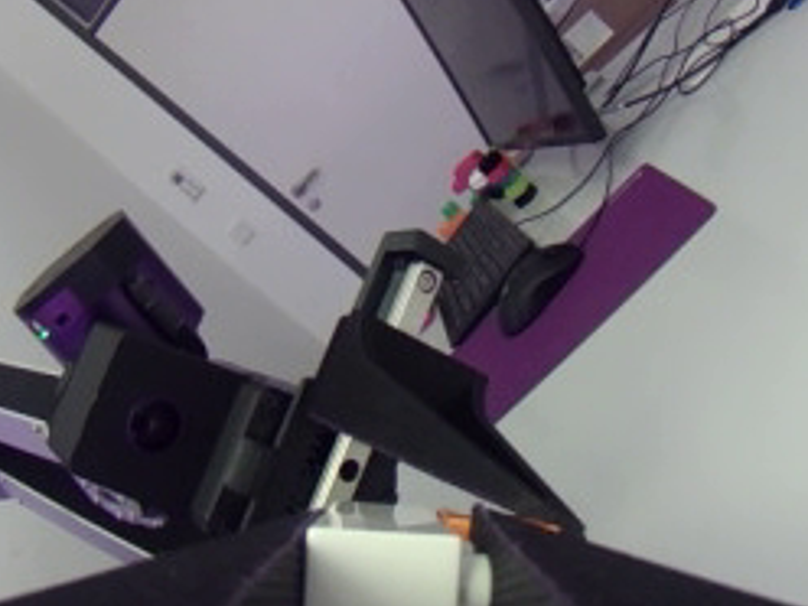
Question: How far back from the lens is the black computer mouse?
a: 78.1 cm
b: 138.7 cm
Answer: a

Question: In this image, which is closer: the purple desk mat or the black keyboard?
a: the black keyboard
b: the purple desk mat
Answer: b

